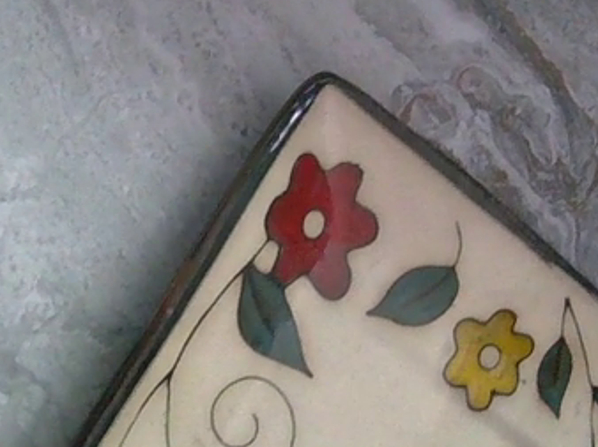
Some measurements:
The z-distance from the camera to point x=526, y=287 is 23.8 cm.
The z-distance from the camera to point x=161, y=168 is 19.6 cm.
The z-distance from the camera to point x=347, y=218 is 20.9 cm.
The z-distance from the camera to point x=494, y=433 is 24.4 cm.
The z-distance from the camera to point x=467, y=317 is 23.3 cm.
